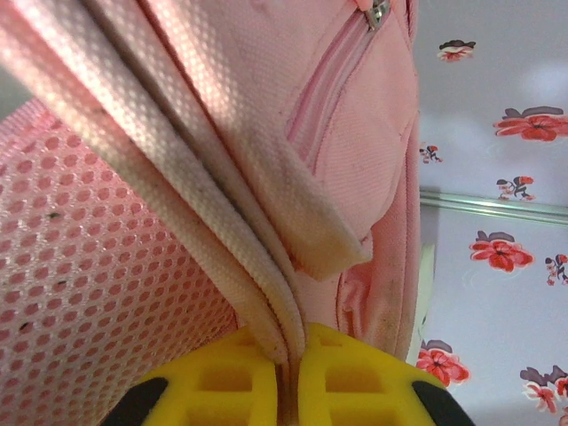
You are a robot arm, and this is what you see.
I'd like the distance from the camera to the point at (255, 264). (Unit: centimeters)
about 6.5 centimeters
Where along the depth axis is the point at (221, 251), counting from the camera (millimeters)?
about 65 millimeters
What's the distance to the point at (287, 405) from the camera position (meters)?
about 0.073 meters
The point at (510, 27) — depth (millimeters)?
about 406 millimeters
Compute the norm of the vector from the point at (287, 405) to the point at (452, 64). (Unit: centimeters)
about 52.7 centimeters
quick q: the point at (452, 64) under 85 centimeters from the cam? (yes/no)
yes
